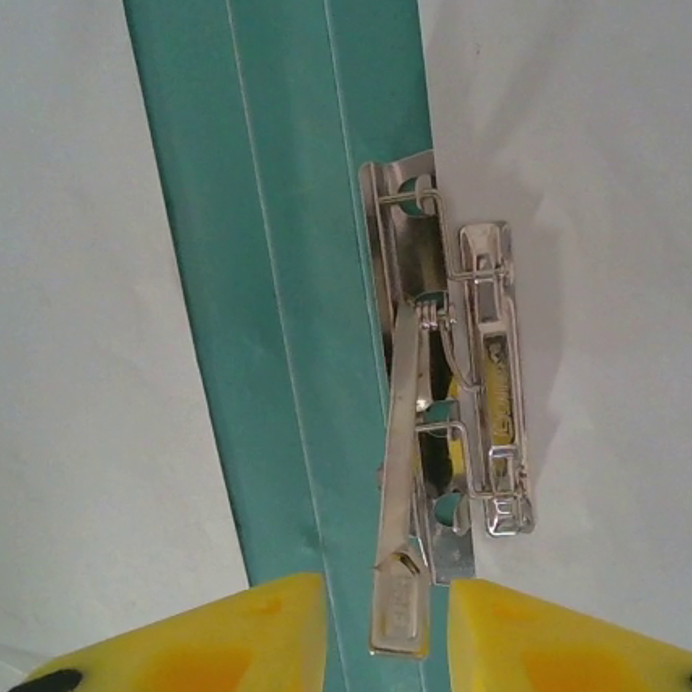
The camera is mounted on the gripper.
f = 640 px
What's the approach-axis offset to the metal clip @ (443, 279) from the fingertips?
0.058 meters
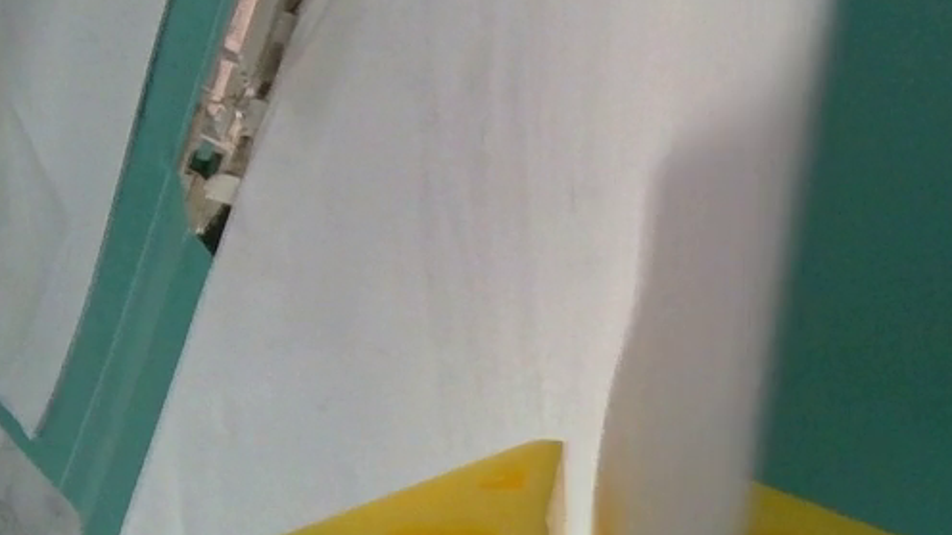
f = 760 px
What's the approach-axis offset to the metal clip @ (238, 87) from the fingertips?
0.115 meters
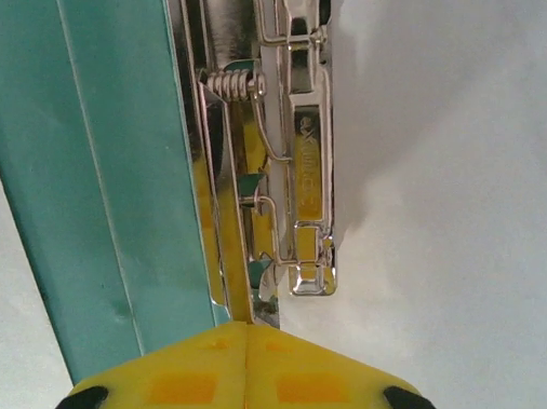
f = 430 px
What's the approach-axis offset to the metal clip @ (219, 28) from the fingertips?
0.009 meters
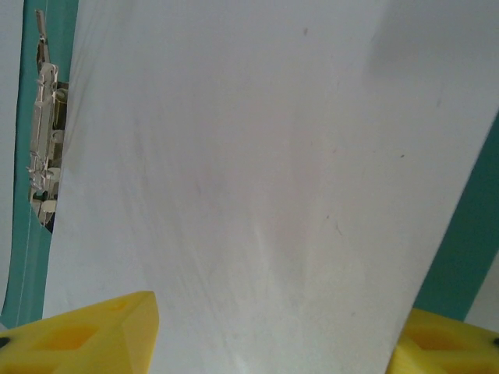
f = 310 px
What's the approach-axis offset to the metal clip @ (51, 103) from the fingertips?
0.111 meters
